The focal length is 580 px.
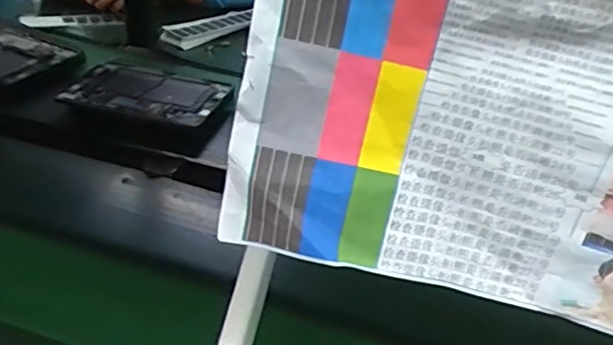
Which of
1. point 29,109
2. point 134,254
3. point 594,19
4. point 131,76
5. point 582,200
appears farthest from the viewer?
point 131,76

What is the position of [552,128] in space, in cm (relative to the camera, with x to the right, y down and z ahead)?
(12.7, -2.3, 29.4)

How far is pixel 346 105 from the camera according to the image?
31.9 centimetres

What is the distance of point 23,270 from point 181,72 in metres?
0.480

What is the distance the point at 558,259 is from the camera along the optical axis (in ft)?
1.051

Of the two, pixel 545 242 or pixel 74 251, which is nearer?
pixel 545 242

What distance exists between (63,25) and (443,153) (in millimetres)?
1010

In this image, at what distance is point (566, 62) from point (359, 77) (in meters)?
0.105

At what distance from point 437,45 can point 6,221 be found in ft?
2.117

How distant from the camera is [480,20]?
0.938 ft

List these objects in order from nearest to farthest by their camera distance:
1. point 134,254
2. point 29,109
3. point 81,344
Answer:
point 81,344
point 134,254
point 29,109

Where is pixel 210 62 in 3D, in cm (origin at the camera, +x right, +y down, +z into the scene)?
(-18.2, -20.9, 109.7)

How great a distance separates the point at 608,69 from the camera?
27.7cm

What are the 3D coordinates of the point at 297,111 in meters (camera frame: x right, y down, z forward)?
(-0.005, -0.034, 0.320)

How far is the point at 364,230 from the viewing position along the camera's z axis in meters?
0.325

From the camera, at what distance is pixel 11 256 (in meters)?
0.687

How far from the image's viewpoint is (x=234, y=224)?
330 mm

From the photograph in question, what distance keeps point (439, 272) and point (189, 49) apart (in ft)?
2.945

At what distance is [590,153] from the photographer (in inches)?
11.49

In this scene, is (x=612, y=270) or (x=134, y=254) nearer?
(x=612, y=270)

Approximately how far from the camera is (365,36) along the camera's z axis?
0.304 metres

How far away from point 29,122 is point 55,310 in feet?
1.250

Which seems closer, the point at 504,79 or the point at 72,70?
the point at 504,79
